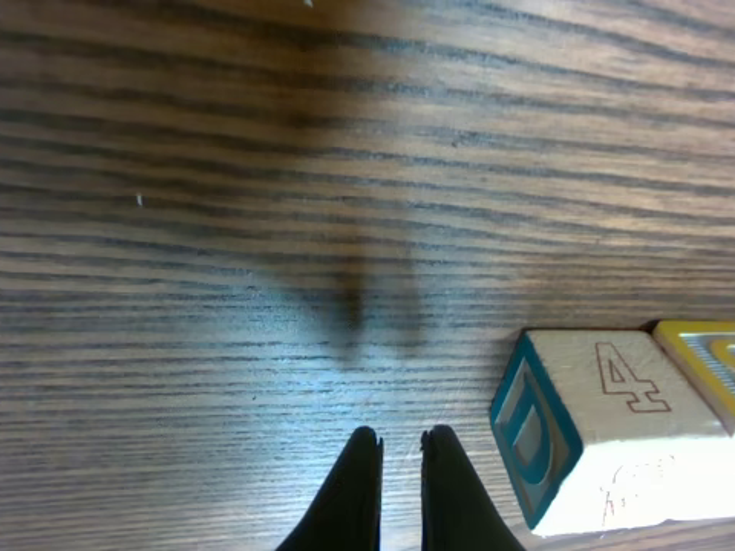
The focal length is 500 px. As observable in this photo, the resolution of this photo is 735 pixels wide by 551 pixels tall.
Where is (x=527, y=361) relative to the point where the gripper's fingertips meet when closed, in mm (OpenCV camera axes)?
(29, -16, 6)

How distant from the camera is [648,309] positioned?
0.105m

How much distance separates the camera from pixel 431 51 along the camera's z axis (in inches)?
2.71

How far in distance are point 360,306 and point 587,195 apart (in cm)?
4.6

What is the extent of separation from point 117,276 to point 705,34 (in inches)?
3.94

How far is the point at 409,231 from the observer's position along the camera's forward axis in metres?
0.086

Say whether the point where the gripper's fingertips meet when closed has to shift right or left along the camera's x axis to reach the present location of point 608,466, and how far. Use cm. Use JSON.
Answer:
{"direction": "right", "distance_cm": 3.8}

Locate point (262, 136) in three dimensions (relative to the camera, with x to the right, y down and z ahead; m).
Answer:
(-0.015, -0.020, 0.074)

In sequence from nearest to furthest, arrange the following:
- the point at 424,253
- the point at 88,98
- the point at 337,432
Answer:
the point at 88,98 → the point at 424,253 → the point at 337,432

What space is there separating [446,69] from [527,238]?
3.5cm

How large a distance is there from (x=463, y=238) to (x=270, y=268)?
34 mm

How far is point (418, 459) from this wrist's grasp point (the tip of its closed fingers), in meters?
0.037

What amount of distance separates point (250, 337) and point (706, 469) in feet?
0.295

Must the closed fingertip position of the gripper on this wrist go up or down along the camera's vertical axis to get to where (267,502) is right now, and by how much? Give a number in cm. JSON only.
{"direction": "down", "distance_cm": 2.6}

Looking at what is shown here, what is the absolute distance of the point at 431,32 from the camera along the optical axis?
67 mm

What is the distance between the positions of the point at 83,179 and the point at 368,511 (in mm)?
63

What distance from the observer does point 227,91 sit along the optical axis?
6.9cm

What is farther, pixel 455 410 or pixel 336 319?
pixel 455 410

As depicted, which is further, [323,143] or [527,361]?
[527,361]

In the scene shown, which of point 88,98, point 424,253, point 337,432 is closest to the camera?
point 88,98

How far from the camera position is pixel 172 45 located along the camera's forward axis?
0.065m

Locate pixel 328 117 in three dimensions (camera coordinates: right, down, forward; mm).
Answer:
(-6, -23, 73)

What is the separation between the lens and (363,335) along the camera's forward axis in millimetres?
100

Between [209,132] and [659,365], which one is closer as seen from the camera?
[209,132]

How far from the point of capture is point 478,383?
0.113 meters

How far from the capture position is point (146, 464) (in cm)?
11.6

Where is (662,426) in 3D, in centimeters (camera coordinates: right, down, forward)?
(5.3, 2.7, 8.6)
